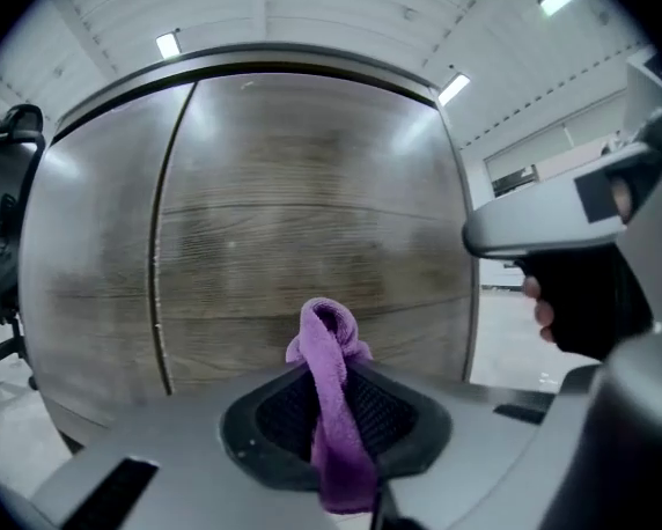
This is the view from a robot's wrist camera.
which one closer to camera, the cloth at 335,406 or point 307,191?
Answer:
The cloth at 335,406 is nearer.
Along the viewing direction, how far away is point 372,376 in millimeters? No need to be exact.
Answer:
Approximately 77 mm.
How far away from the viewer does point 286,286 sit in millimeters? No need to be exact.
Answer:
It's 149 mm away.
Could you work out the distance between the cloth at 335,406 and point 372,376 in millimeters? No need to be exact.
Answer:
Roughly 29 mm in a straight line.
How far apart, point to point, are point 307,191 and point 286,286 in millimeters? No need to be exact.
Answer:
Roughly 91 mm in a straight line.
